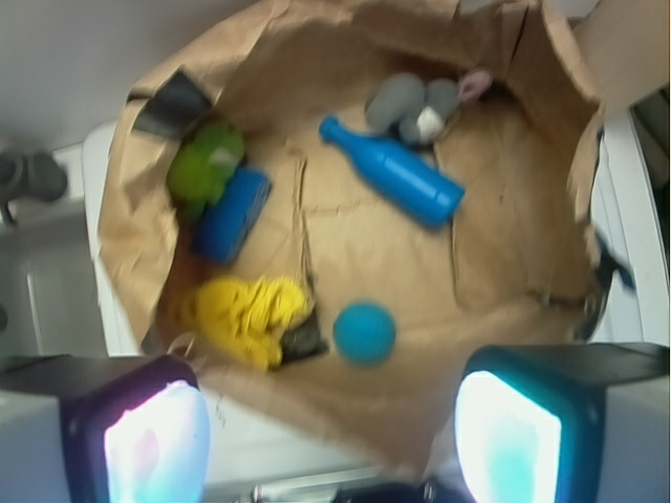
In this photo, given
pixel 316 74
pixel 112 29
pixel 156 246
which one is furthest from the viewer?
pixel 316 74

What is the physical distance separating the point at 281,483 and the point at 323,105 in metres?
0.282

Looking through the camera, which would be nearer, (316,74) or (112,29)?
(112,29)

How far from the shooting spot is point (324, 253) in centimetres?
25.1

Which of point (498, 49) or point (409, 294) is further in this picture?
point (409, 294)

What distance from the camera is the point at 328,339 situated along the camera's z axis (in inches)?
9.70

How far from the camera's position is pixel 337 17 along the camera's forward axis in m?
0.181

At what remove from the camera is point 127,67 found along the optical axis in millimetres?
222

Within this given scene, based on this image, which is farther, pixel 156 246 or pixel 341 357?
pixel 341 357

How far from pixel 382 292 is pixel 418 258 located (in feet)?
0.118

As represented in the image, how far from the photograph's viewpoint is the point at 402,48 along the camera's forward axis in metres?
0.216

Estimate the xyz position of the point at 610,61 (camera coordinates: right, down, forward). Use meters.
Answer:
(0.209, -0.141, 0.221)

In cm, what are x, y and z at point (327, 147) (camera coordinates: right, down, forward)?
(0.6, -8.2, 25.6)

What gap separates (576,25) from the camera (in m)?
0.240

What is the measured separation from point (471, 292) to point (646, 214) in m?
0.161

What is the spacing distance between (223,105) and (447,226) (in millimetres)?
178

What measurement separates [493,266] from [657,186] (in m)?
0.162

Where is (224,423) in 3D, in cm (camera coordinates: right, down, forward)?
(-7.0, 12.4, 25.1)

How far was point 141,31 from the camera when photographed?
19.8 cm

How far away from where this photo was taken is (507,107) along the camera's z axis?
0.791 ft

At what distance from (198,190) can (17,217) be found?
0.640 feet

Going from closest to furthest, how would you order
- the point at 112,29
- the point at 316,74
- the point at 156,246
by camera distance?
the point at 156,246
the point at 112,29
the point at 316,74

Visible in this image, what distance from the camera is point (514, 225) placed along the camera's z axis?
247mm
